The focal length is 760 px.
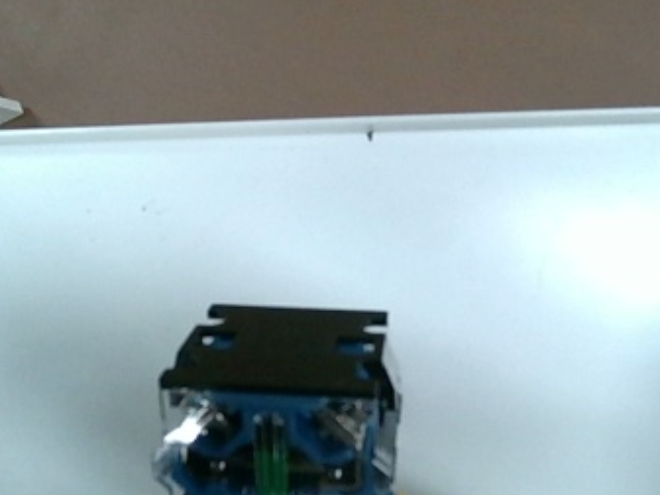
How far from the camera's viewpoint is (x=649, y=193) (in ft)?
0.644

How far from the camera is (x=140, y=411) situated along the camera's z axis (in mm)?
224

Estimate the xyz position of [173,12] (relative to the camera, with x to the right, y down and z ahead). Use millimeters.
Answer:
(-94, -141, 465)

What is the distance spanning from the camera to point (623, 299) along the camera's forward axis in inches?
7.73

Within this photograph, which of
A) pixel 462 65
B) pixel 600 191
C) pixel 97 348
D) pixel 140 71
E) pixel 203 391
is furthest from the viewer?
pixel 140 71

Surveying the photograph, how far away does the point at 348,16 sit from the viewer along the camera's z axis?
44.1 centimetres

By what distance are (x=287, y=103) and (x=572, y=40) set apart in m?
0.162

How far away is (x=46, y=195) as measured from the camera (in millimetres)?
236

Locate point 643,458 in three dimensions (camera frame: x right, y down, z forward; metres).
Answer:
(0.081, 0.055, 0.191)

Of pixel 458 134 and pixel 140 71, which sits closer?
pixel 458 134

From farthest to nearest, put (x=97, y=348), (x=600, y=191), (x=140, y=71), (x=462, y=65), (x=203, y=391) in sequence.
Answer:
1. (x=140, y=71)
2. (x=462, y=65)
3. (x=97, y=348)
4. (x=600, y=191)
5. (x=203, y=391)

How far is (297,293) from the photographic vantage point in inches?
8.55

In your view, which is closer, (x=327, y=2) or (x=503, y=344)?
(x=503, y=344)

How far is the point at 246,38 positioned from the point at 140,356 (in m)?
0.275

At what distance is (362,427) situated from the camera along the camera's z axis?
4.46 inches

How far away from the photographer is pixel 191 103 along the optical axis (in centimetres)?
45.7

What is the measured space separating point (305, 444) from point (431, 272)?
104 mm

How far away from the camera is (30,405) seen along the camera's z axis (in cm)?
23.3

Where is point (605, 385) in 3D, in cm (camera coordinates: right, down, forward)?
(7.2, 3.6, 19.6)

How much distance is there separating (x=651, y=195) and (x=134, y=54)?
35.4 cm

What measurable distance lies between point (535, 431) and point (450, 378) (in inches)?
1.03

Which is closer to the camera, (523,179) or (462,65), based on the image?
(523,179)

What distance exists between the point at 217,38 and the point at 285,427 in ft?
1.249
